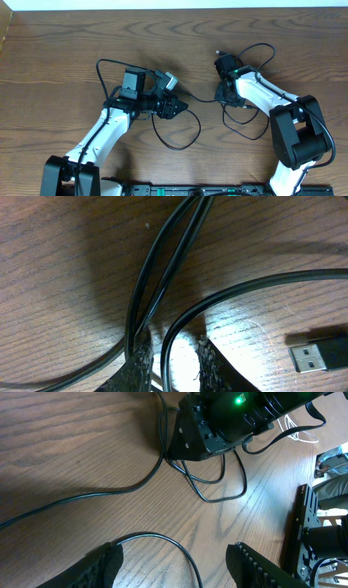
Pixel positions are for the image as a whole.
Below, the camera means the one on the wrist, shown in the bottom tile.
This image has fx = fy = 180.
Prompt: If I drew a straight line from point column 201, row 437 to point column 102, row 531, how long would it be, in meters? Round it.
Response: 0.15 m.

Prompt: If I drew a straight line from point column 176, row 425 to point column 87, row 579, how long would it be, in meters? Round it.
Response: 0.20 m.

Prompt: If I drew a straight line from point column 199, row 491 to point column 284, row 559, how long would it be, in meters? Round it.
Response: 0.25 m.

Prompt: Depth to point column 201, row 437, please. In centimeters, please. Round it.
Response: 19 cm.

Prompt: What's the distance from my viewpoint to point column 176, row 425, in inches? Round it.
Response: 9 in.

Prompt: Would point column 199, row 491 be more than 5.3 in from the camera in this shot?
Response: Yes.

